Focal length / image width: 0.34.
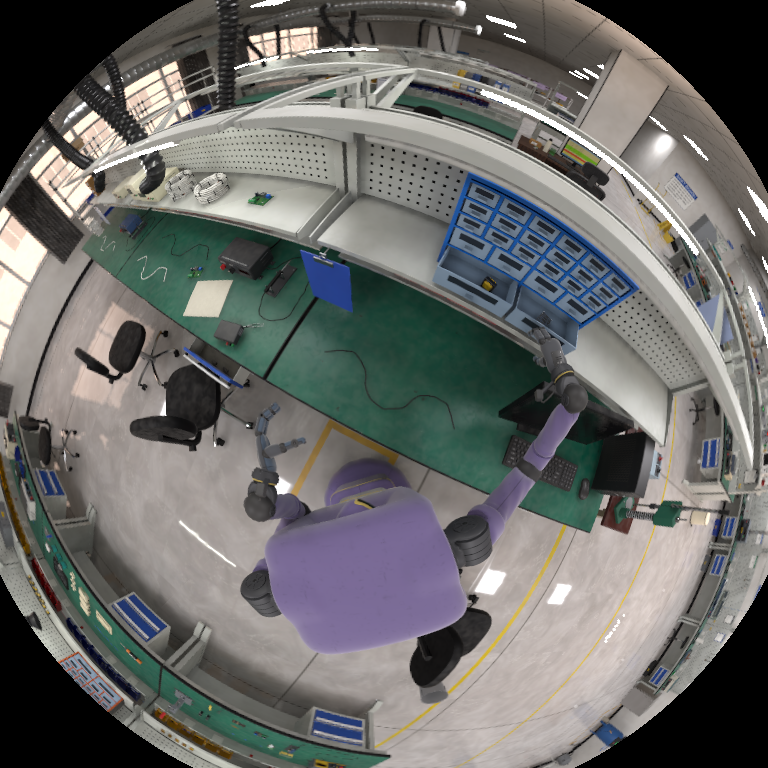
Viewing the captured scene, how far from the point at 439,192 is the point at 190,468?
2.33m

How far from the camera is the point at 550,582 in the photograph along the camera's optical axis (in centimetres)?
148.3

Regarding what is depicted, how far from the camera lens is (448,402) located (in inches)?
40.20

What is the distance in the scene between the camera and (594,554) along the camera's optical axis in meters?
1.54

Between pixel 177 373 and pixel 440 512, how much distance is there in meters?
1.98

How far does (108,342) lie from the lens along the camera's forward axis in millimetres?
1752

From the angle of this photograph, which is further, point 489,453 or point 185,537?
point 185,537

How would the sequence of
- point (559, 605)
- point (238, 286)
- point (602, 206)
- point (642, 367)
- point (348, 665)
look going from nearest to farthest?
point (602, 206) < point (642, 367) < point (238, 286) < point (348, 665) < point (559, 605)

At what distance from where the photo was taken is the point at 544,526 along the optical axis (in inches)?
63.78

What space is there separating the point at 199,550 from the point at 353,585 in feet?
6.53

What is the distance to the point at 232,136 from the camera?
24.44 inches

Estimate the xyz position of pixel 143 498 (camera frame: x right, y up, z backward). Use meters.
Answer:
(-2.172, -1.034, -1.443)

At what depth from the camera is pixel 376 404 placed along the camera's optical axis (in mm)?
997

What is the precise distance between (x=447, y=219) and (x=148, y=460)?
273.5cm

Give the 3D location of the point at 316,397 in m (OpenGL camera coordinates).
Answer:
(-0.266, -0.053, -0.994)

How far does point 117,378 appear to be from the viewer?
1261 millimetres

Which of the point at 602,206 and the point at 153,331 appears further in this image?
the point at 153,331

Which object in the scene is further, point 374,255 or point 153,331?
point 153,331

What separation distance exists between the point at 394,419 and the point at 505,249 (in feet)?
2.33

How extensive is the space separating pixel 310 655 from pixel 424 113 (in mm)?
5642

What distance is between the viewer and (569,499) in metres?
0.94

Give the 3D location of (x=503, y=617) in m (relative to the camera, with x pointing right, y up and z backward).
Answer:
(1.025, -2.004, -1.399)

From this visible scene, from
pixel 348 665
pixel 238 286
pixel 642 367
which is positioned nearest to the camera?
pixel 642 367
